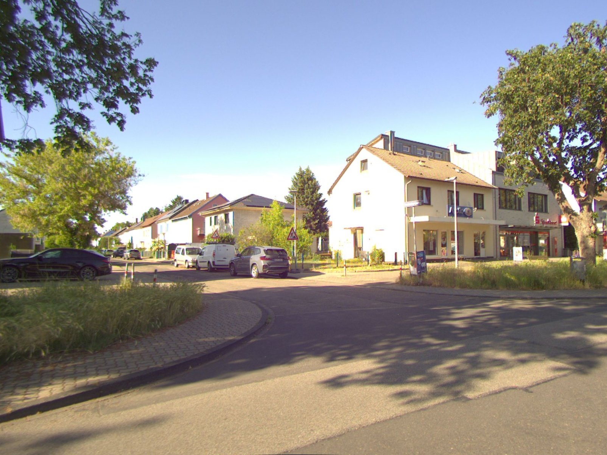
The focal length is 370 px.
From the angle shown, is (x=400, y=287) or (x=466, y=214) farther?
(x=466, y=214)

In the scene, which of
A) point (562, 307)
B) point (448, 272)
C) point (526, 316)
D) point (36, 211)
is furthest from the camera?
point (36, 211)

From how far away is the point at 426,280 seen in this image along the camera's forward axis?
47.0ft

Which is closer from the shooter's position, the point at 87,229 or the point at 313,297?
the point at 313,297

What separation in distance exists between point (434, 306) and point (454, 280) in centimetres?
516

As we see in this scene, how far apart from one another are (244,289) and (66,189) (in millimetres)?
30515

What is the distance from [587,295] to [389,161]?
18099 millimetres

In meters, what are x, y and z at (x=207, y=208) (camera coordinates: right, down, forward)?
(-12.07, -2.28, 46.89)

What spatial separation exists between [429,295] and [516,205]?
30.6 meters

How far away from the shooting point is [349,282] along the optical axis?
15.2 m

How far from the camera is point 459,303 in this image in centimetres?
960

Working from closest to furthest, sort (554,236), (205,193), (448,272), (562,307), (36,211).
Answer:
(562,307), (448,272), (36,211), (554,236), (205,193)

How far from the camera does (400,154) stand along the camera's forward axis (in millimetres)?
31300

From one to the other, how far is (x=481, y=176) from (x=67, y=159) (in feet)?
121

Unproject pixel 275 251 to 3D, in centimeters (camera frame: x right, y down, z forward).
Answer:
(-137, 114, 1848)

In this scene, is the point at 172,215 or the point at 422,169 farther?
the point at 172,215

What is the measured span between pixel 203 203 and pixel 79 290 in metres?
49.6

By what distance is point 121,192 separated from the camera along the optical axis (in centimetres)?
3782

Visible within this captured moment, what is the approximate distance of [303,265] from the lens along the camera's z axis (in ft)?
74.3

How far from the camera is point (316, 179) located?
220 feet

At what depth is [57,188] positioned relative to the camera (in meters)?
30.8

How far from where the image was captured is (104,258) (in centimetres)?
1738

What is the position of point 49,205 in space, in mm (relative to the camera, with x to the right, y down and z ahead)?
(-22224, -1867, 32516)
